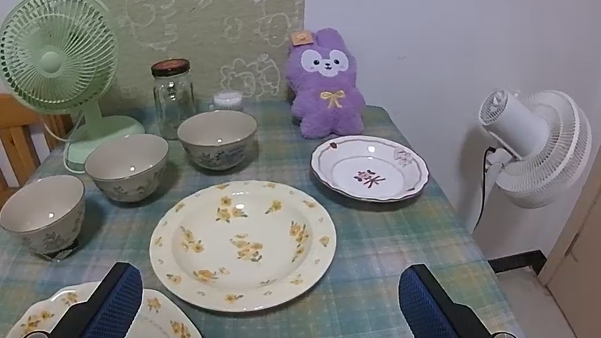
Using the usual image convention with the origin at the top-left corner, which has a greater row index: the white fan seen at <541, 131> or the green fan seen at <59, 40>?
the white fan
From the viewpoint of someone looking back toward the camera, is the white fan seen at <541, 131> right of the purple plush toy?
no
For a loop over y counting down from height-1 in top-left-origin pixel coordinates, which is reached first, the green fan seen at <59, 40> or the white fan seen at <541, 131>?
the white fan
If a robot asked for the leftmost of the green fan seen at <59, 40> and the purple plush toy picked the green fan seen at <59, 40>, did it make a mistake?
no
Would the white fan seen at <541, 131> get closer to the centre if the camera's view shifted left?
no
